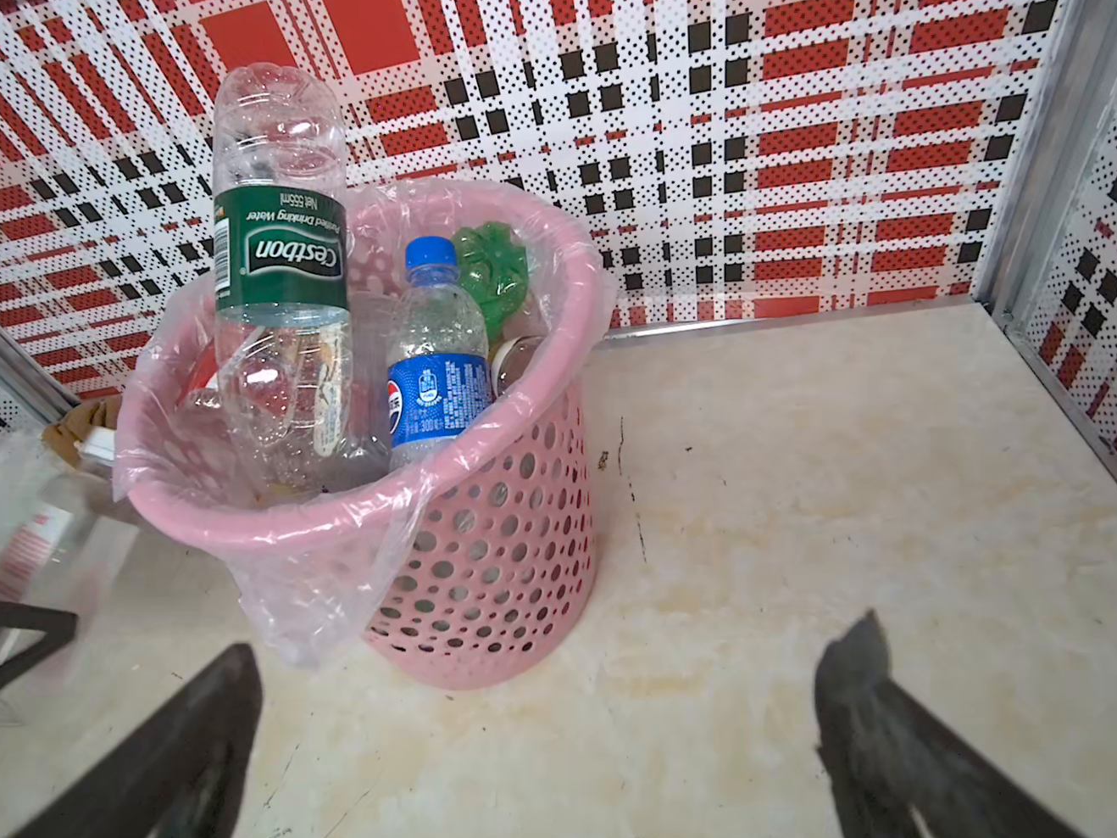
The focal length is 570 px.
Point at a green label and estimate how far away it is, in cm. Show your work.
Pixel: (278, 228)
Edge pixels: (278, 186), (281, 302)
Apparent size = sqrt((281 - 278)^2 + (302 - 186)^2) = 116 px
Real size ≈ 5.7 cm
Depth = focal length * real size / apparent size = 570 * 5.7 / 116 = 28.0 cm
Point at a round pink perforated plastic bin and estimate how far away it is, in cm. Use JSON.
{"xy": [481, 603], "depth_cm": 32.1}
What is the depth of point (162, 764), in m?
0.07
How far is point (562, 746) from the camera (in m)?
0.38
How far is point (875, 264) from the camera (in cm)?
59.2
